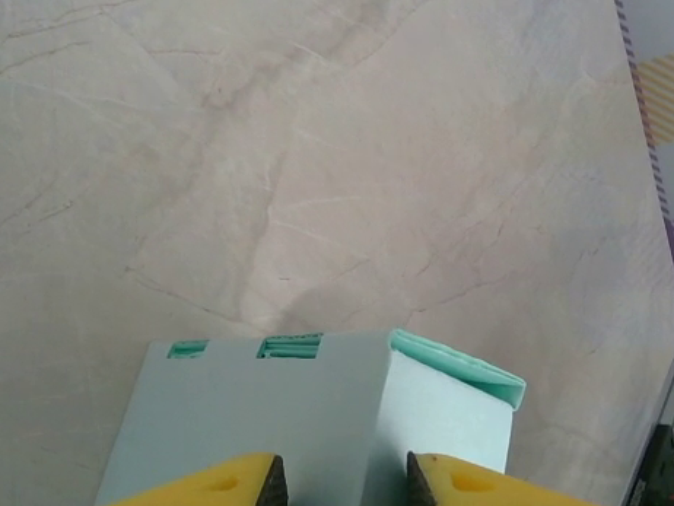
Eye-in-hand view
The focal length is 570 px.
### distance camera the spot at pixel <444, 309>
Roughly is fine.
28 cm

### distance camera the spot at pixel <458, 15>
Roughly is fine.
31 cm

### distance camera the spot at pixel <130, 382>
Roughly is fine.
16 cm

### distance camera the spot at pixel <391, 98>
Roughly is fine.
26 cm

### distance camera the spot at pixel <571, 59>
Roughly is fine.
42 cm

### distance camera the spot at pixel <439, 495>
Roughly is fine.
7 cm

